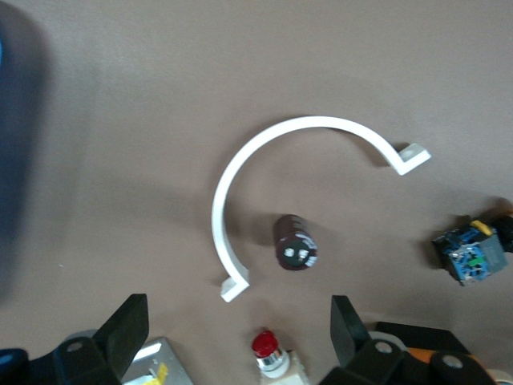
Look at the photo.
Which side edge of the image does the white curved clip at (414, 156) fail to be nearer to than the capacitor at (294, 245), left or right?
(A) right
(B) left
(B)
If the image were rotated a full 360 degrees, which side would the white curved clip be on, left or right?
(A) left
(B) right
(B)
